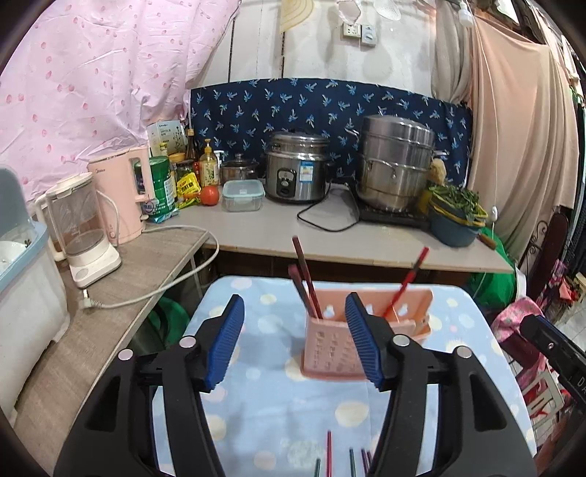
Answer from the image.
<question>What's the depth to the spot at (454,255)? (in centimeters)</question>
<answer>59.5 cm</answer>
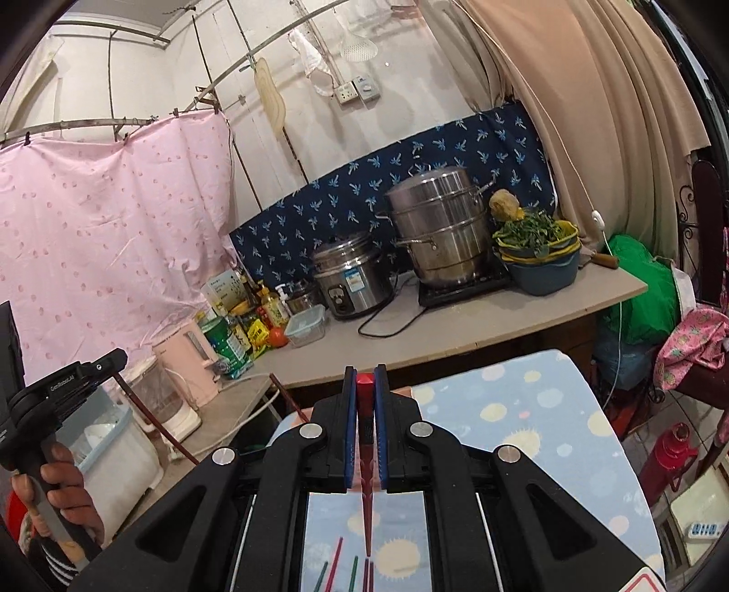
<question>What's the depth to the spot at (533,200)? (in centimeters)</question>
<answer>83.8 cm</answer>
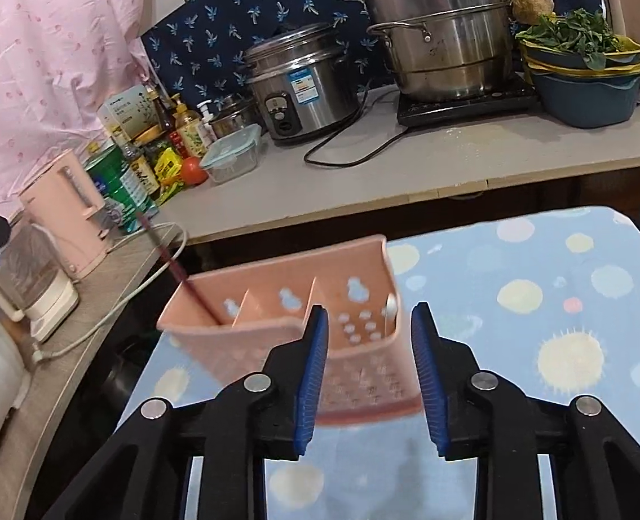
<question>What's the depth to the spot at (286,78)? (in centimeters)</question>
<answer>68.7 cm</answer>
